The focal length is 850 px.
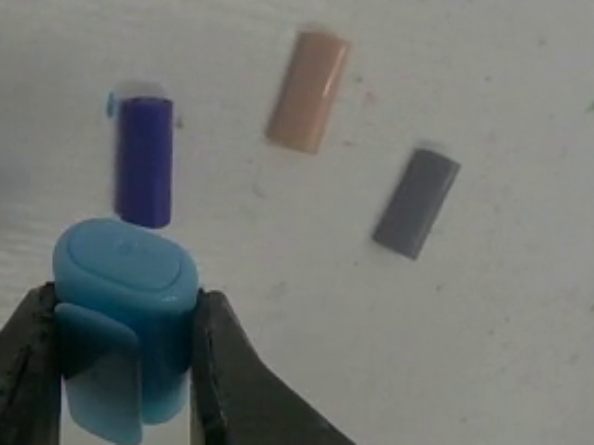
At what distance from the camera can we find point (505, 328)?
0.287 metres

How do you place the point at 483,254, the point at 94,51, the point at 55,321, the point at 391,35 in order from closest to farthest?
the point at 55,321
the point at 94,51
the point at 391,35
the point at 483,254

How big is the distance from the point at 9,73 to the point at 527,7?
0.151 metres

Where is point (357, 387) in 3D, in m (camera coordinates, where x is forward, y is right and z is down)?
(0.263, 0.017, 0.049)

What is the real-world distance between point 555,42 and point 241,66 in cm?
10.5

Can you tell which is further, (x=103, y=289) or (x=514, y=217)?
(x=514, y=217)

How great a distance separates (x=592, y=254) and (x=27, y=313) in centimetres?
21.8

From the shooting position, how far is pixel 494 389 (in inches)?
11.53

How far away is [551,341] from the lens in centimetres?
30.0

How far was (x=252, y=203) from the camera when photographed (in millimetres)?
226

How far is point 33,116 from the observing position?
190mm

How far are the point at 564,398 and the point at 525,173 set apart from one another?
8.8 cm

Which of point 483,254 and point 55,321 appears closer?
point 55,321

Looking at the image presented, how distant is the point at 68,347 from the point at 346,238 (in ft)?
0.402

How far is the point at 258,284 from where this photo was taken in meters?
0.234

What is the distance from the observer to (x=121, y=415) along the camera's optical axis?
141 mm

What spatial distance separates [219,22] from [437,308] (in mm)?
116

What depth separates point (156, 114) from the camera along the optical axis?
197mm

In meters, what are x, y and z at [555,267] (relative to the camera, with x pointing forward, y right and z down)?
(0.290, 0.083, 0.014)

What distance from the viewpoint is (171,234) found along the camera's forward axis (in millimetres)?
216

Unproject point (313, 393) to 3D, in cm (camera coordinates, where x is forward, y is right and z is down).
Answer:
(25.5, 0.4, 5.0)

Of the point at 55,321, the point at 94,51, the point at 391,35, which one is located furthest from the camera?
the point at 391,35

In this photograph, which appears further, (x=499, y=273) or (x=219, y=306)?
(x=499, y=273)
